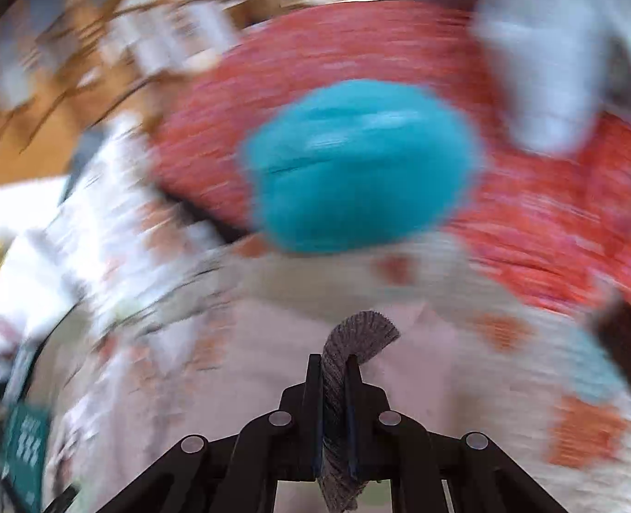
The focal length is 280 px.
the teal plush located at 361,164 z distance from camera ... 35.2 centimetres
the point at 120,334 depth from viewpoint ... 55.0 centimetres
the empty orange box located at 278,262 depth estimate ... no empty orange box visible
